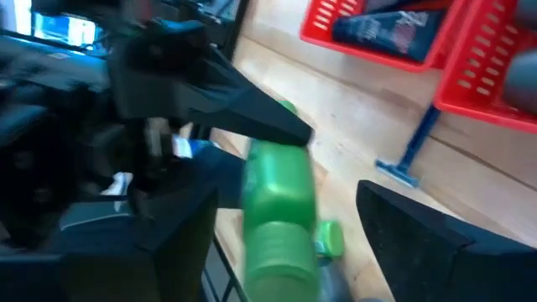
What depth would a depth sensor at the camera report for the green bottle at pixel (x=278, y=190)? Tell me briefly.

8.4 cm or so.

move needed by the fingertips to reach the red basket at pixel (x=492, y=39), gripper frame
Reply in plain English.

13.8 cm to the right, 6.2 cm up and 9.7 cm forward to reach the red basket at pixel (x=492, y=39).

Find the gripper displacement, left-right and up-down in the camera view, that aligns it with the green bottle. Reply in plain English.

Needs 0.7 cm to the left and 1.5 cm up to point at the green bottle.

